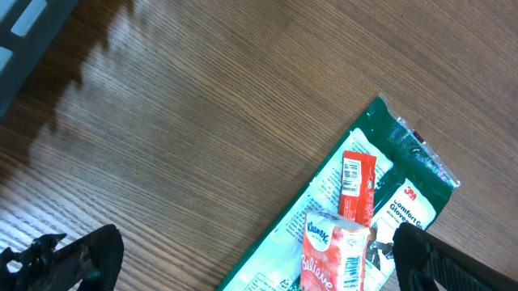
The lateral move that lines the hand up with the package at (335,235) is 2.2 inches right.
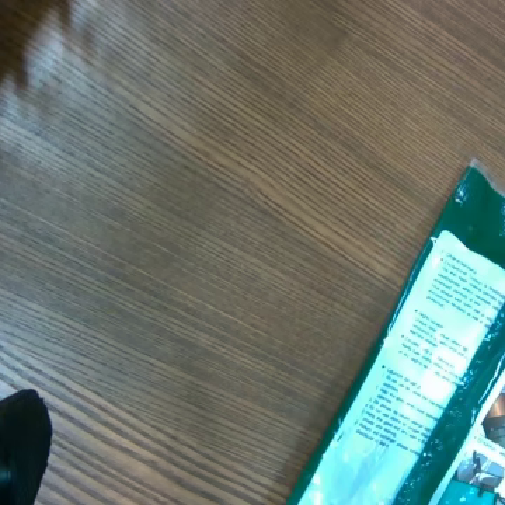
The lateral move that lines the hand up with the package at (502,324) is 4.7 inches right.
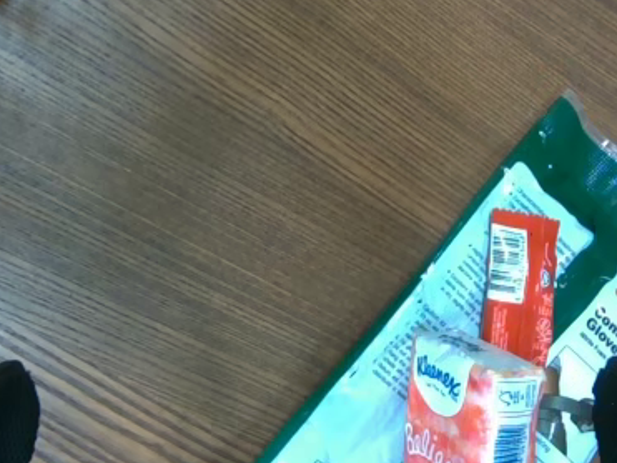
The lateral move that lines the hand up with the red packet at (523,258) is 3.5 inches right.
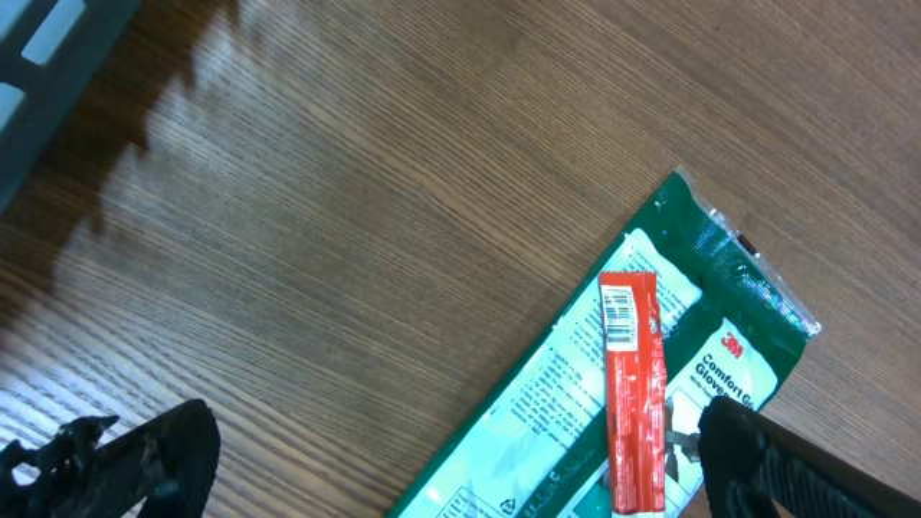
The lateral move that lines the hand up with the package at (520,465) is 1.2 inches right.
